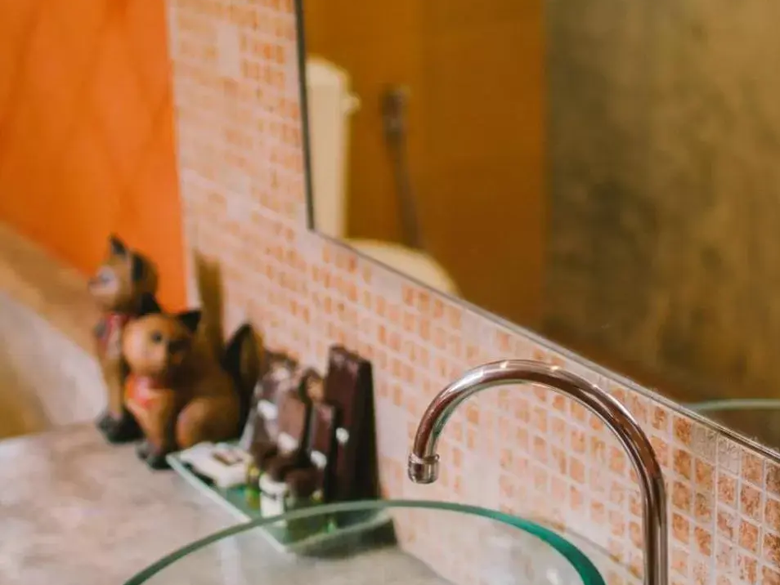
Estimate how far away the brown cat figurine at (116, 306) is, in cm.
174.8
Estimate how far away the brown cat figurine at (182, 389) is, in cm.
170.3
